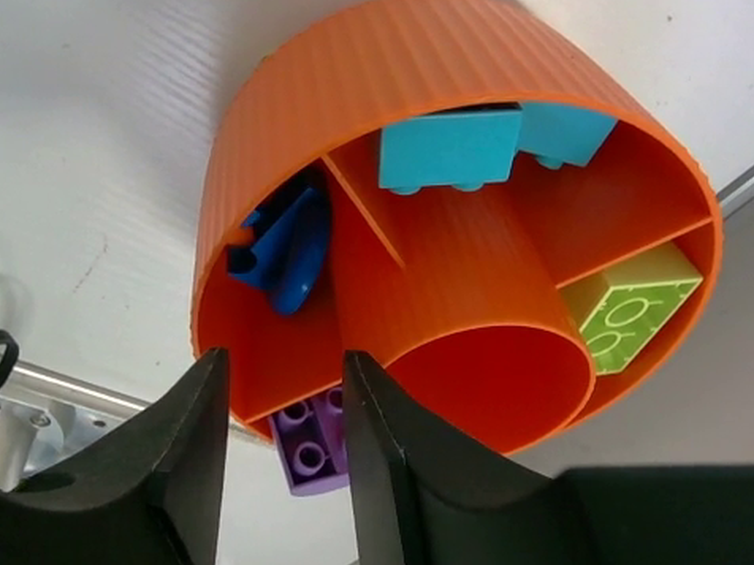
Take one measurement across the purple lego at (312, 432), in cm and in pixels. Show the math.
Physical size ≈ 3.1 cm
Opposite edges: (303, 400), (329, 491)
Apparent size = √((329 − 303)² + (491 − 400)²) = 95 px
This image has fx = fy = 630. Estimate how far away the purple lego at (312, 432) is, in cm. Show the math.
Depth = focal length × physical size / apparent size = 630 × 3.1 / 95 = 20.6 cm
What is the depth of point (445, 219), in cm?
17.2
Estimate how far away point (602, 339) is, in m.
0.194
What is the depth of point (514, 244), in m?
0.169
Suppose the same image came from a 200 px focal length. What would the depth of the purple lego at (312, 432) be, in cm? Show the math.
Depth = focal length × physical size / apparent size = 200 × 3.1 / 95 = 6.5 cm
